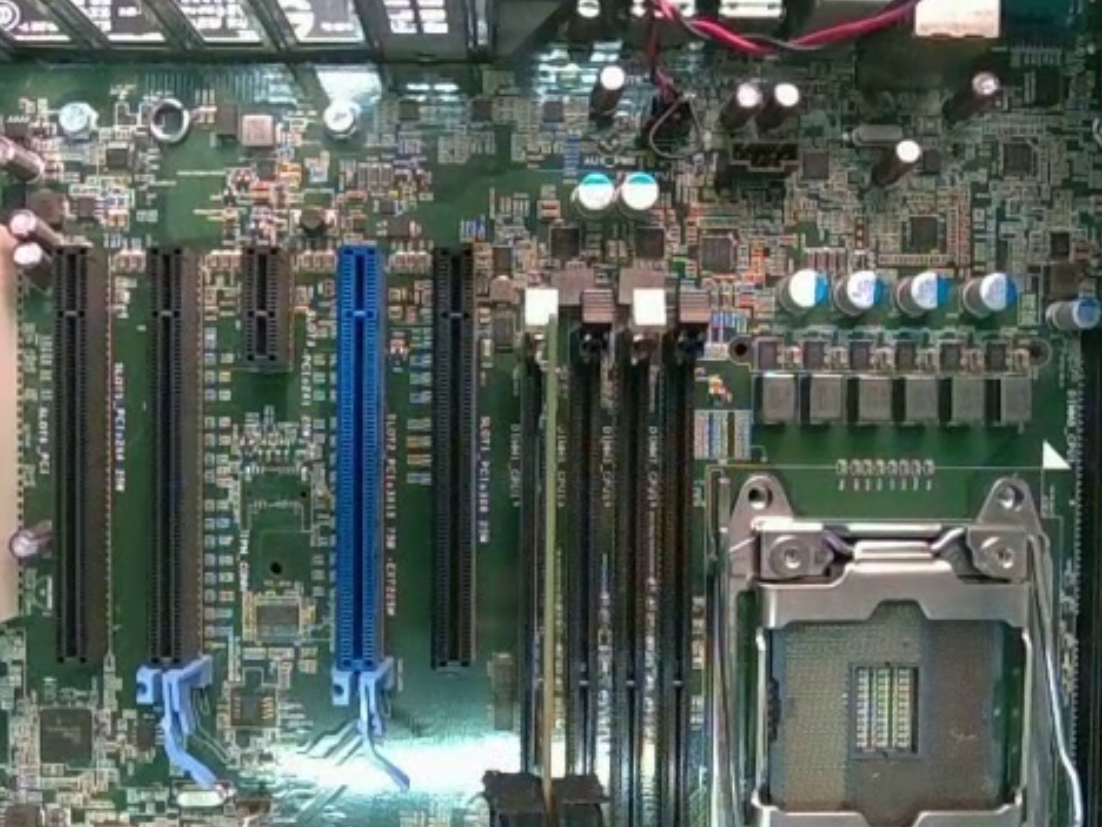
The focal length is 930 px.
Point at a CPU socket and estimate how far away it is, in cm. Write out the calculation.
Location: (893, 764)
Endpoints: (711, 701), (1062, 708)
Size in the image = √((1062 − 711)² + (708 − 701)²) = 351 px
Real size ≈ 7.6 cm
Distance from the camera = focal length × real size ÷ size in the image = 930 × 7.6 ÷ 351 = 20.1 cm
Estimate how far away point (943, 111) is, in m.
0.206
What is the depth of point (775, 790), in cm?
20.6
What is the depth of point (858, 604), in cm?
20.0
